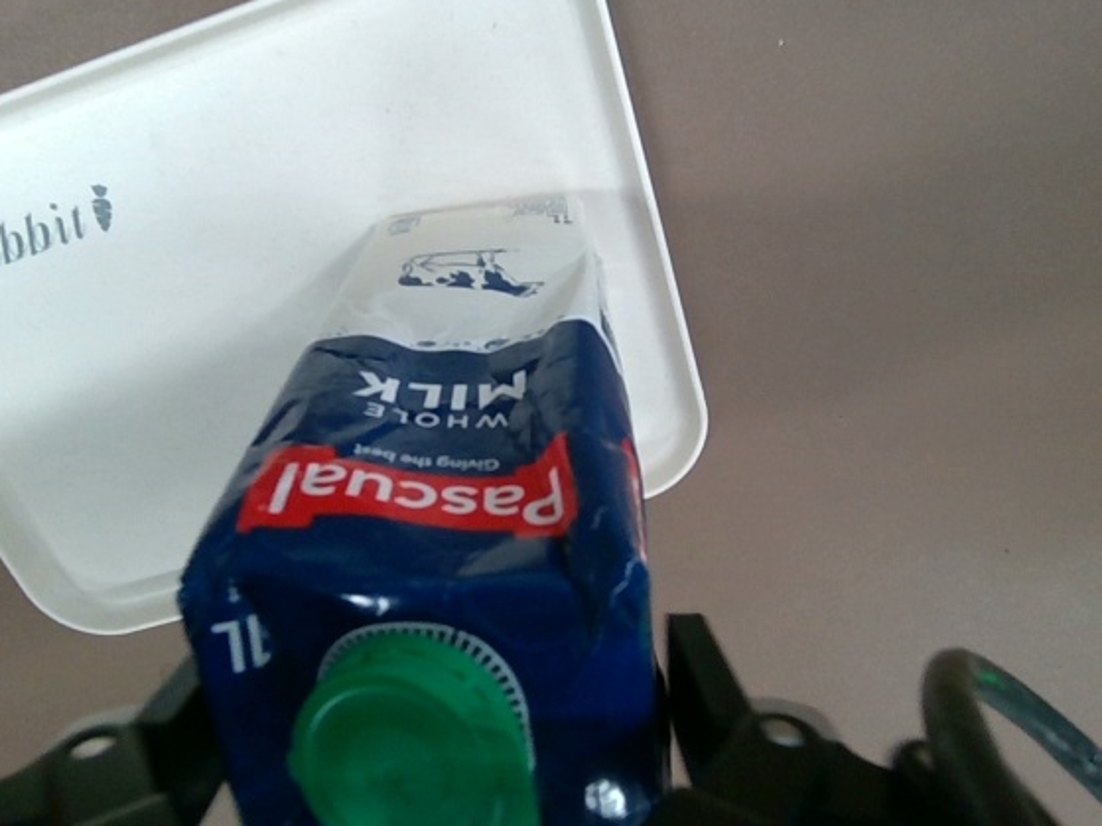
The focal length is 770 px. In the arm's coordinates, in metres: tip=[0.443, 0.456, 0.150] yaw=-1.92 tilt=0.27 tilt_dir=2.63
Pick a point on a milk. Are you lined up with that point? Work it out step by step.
Milk: pixel (448, 531)
Where the gripper would land: (496, 363)
Error right in the picture ≈ 0.002 m
Error up in the picture ≈ 0.049 m (measured parallel to the ground, though from here the point appears below the landing spot)
Picture right, in the arm's axes = (cos(yaw), sin(yaw)) = (cos(-1.92), sin(-1.92)) = (-0.342, -0.940)
Picture up, in the arm's axes = (-sin(yaw), cos(yaw)) = (0.940, -0.342)
Move = error right × picture right + error up × picture up = 0.002 × (-0.342, -0.940) + 0.049 × (0.940, -0.342) = (0.045, -0.019) m
Goal = tip + move = (0.443, 0.456) + (0.045, -0.019) = (0.488, 0.437) m
Distance to move = √(0.045² + (-0.019)²) = 0.049 m
Lined up (within 0.02 m)? 0.049 ≥ 0.02, so no
